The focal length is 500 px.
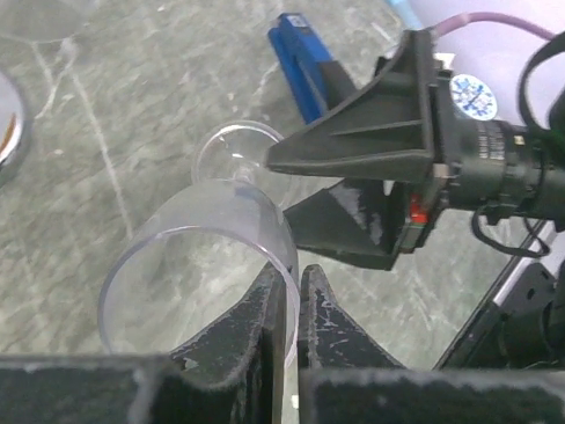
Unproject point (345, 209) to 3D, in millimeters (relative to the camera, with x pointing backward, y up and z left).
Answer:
(-313, 2, -40)

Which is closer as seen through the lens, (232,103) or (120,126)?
(120,126)

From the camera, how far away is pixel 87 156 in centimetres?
41.8

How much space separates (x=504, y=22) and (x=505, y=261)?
29.3 centimetres

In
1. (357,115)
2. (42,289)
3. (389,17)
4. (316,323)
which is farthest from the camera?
(389,17)

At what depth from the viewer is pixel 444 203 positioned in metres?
0.259

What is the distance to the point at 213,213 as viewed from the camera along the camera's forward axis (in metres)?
0.182

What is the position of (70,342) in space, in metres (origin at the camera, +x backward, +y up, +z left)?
(-0.356, -0.091, 0.147)

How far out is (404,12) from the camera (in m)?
0.648

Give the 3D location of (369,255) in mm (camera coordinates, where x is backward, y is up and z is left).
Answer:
(-303, -27, -54)

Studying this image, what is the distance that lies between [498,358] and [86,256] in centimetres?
36.5

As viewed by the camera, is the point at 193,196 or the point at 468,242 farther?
the point at 468,242

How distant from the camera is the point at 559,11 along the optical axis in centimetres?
54.0

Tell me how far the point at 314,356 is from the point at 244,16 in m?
0.518

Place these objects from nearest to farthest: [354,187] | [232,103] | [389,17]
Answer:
[354,187], [232,103], [389,17]

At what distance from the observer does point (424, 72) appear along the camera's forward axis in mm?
267

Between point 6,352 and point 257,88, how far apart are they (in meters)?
0.315

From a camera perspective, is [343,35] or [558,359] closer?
[558,359]

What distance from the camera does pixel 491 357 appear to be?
44.6 cm

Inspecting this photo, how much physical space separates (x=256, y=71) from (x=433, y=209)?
1.003 ft

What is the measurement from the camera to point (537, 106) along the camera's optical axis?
620 millimetres

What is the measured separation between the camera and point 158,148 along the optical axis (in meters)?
0.441

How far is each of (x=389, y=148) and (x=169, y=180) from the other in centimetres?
23.6
